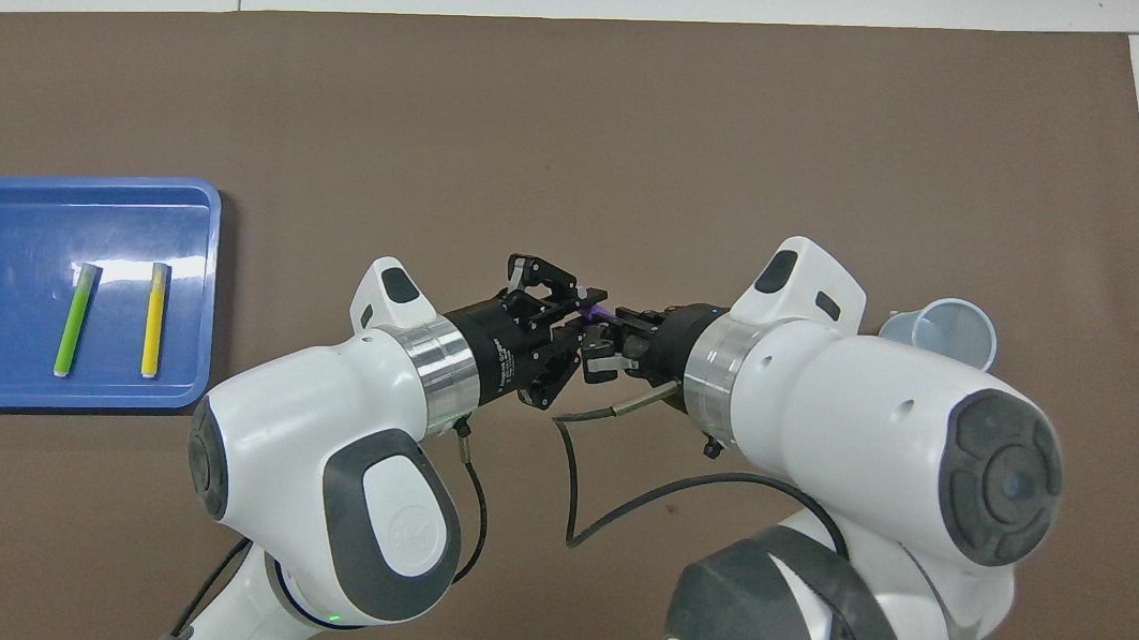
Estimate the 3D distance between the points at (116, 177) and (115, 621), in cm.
51.2
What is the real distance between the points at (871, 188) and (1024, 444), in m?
0.67
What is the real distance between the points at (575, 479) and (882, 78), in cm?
63.1
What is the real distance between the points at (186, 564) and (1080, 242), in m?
1.12
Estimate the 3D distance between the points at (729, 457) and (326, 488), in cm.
55.7
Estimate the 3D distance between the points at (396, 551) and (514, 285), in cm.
23.2
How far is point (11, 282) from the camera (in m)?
0.88
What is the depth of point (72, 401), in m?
0.83
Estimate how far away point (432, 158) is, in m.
0.91
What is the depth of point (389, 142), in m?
0.91
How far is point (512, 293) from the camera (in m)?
0.58
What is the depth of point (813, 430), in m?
0.34
